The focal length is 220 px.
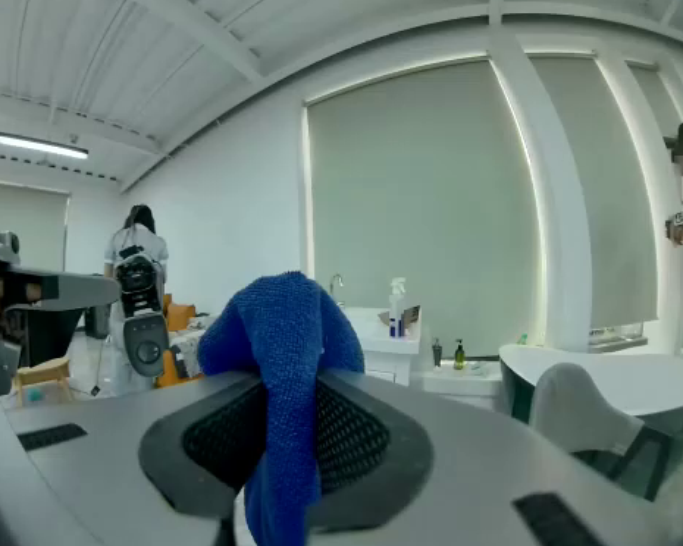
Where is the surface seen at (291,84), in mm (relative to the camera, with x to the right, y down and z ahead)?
(-368, -1678, 1540)

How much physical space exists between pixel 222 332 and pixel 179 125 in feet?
10.512

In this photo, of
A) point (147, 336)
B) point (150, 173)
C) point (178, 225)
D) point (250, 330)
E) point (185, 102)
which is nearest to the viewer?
point (250, 330)

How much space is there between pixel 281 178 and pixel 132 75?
6.049 feet

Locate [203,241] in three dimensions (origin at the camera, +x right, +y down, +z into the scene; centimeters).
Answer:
(-138.6, -30.9, 194.1)

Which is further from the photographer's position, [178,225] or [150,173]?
[150,173]

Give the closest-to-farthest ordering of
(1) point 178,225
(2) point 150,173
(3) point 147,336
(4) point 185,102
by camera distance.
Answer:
(3) point 147,336, (4) point 185,102, (1) point 178,225, (2) point 150,173

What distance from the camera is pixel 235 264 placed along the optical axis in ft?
5.809

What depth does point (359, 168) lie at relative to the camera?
5.014ft

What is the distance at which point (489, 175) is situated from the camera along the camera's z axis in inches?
49.50

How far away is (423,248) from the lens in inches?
55.82

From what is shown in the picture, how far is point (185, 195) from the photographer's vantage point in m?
2.077

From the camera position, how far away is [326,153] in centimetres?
161.1

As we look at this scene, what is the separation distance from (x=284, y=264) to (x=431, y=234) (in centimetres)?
102.4

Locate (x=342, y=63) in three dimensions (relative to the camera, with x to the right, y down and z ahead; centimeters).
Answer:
(9.9, -167.6, 137.6)

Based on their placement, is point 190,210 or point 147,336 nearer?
point 147,336

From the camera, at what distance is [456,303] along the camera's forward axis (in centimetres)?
136.5

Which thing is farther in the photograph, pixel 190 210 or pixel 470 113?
pixel 190 210

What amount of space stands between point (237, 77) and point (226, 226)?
1.481 meters

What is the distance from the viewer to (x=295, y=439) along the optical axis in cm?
8.0

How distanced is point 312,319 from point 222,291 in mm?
2050

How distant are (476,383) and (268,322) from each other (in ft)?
4.820

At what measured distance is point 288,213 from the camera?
157.0 cm
